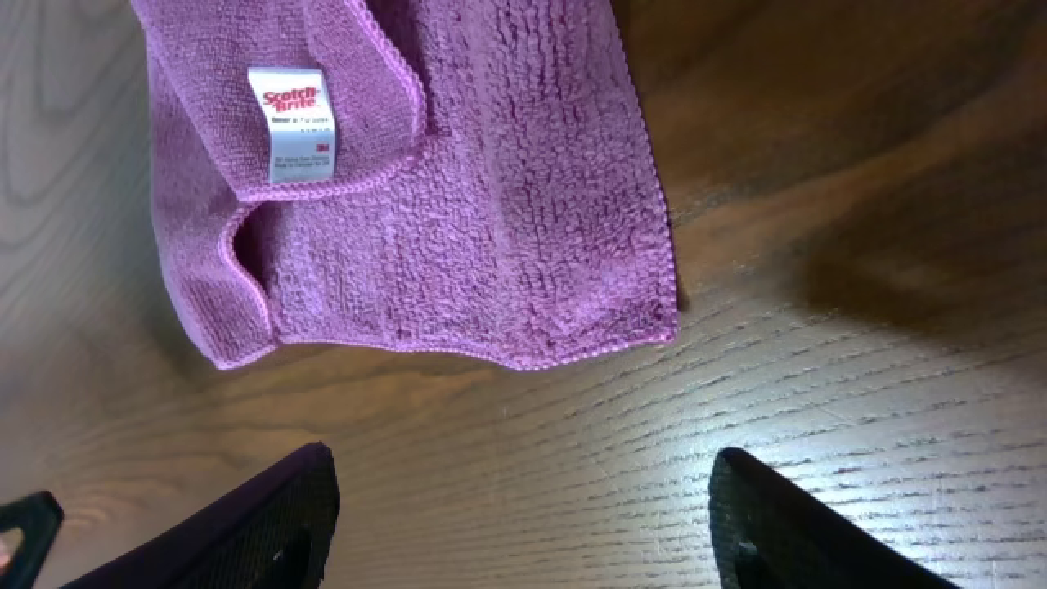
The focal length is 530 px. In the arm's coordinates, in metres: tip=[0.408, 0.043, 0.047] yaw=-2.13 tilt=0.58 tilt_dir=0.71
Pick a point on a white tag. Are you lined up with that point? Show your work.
White tag: at (288, 89)
Going straight down, the gripper lands at: (635, 375)
Error right in the image ≈ -0.100 m
Error up in the image ≈ 0.075 m
Image right, in the arm's axes = (cos(yaw), sin(yaw)) = (cos(-2.13), sin(-2.13)) = (-0.531, -0.848)
Image up, in the arm's axes = (-sin(yaw), cos(yaw)) = (0.848, -0.531)
Move = error right × image right + error up × image up = -0.100 × (-0.531, -0.848) + 0.075 × (0.848, -0.531) = (0.117, 0.045) m
Target = tip + move = (0.408, 0.043) + (0.117, 0.045) = (0.525, 0.088) m
Distance to move = √(0.117² + 0.045²) = 0.125 m
Lined up (within 0.02 m)? 0.125 ≥ 0.02, so no
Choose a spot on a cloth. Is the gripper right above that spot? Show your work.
Cloth: at (475, 246)
Going straight down, the gripper lands at: (635, 375)
Error right in the image ≈ -0.050 m
Error up in the image ≈ 0.031 m
Image right, in the arm's axes = (cos(yaw), sin(yaw)) = (cos(-2.13), sin(-2.13)) = (-0.531, -0.848)
Image up, in the arm's axes = (-sin(yaw), cos(yaw)) = (0.848, -0.531)
Move = error right × image right + error up × image up = -0.050 × (-0.531, -0.848) + 0.031 × (0.848, -0.531) = (0.053, 0.026) m
Target = tip + move = (0.408, 0.043) + (0.053, 0.026) = (0.461, 0.069) m
Distance to move = √(0.053² + 0.026²) = 0.059 m
Lined up (within 0.02 m)? 0.059 ≥ 0.02, so no
